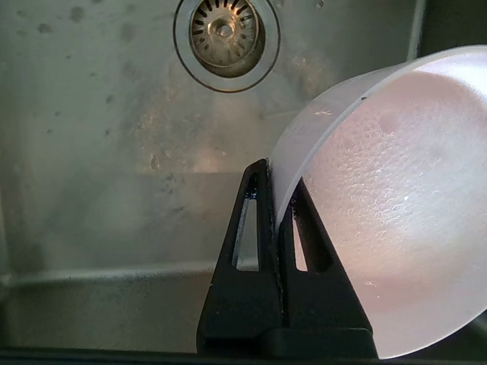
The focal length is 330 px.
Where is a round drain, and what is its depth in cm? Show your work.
Pixel: (227, 36)
Edges: (175, 46), (278, 46)
Span in the image = 278 - 175 = 103 px
Actual span: about 11.3 cm
Distance from the camera = focal length * actual span / span in the image = 330 * 11.3 / 103 = 36.2 cm
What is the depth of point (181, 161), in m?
0.367
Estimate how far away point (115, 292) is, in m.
0.349
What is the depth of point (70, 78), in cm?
31.7
